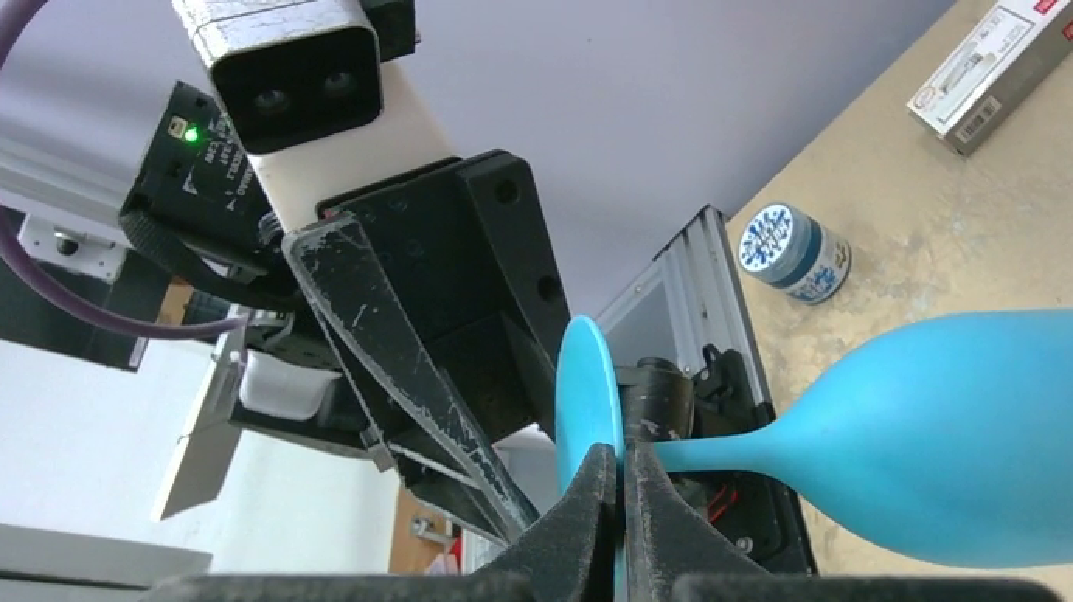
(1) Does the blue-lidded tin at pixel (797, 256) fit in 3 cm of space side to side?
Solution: Nope
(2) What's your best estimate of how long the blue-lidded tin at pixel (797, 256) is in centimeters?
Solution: Roughly 9.2 cm
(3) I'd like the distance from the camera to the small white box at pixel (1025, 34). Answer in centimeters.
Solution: Roughly 44.5 cm
